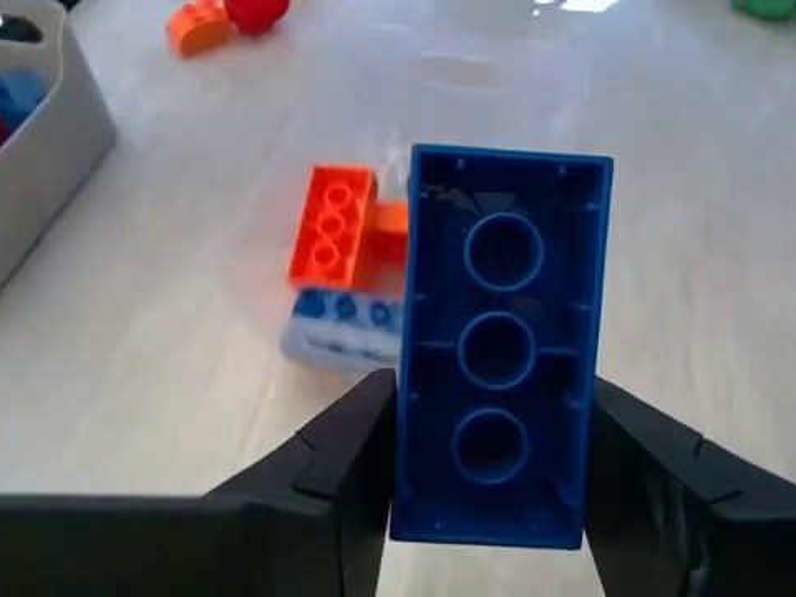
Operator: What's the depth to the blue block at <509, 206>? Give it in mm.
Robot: 93
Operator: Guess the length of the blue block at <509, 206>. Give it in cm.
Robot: 6.3
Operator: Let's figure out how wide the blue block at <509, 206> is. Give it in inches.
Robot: 1.2
